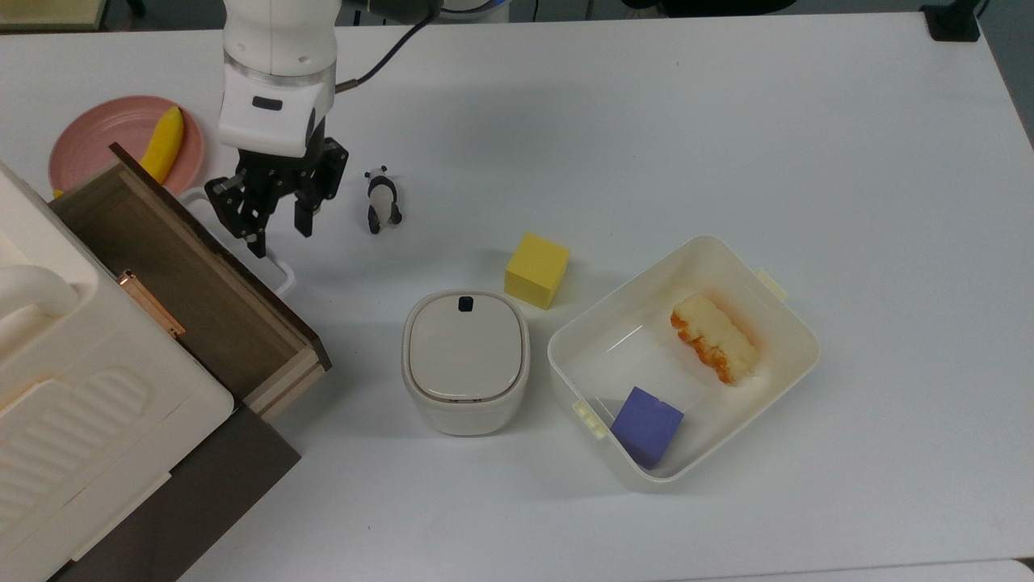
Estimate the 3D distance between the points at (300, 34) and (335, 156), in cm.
18.4
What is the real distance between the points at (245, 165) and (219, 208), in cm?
5.1
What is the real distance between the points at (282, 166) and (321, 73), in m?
0.098
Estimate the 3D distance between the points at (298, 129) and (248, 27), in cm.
7.8
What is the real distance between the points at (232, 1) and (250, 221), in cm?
22.7
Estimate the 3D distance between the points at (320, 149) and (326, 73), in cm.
8.6
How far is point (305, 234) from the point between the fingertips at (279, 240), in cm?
2.6
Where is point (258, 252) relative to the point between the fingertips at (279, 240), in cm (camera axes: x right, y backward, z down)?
-1.4, 2.4, 1.4
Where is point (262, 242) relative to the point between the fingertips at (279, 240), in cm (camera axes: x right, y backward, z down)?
-0.5, 3.5, 0.5
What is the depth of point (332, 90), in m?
0.598
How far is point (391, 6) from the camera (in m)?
0.596
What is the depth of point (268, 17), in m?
0.511
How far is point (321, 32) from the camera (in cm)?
54.3
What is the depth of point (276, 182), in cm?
65.3
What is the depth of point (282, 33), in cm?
52.3
